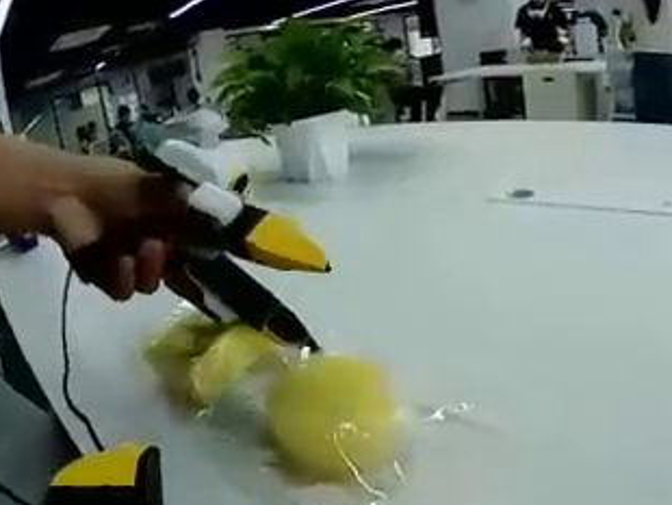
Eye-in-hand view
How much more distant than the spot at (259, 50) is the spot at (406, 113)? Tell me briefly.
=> Roughly 367.9 centimeters.
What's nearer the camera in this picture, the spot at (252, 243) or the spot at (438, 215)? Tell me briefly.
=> The spot at (252, 243), by the look of it.
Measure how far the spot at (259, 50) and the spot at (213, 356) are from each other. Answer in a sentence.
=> It comes to 65.6 centimeters.
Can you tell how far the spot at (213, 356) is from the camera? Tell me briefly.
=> Looks like 34.9 centimeters.
